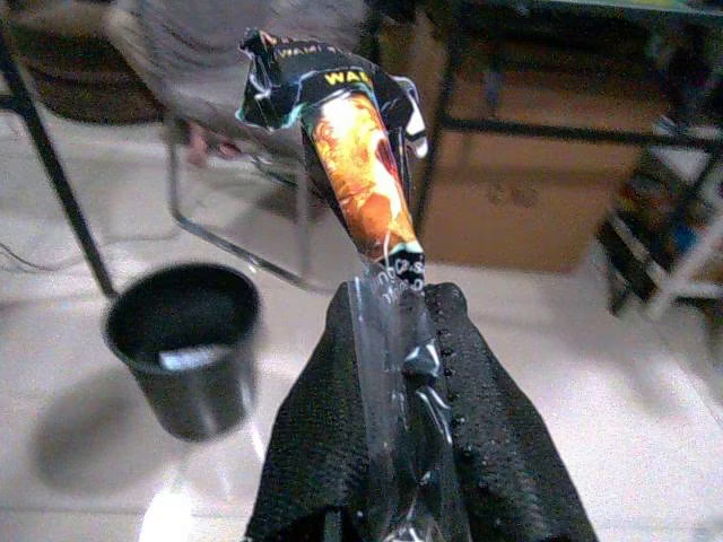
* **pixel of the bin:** [193, 339]
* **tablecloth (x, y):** not in the image
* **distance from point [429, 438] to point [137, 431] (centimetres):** 94.0
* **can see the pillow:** 0
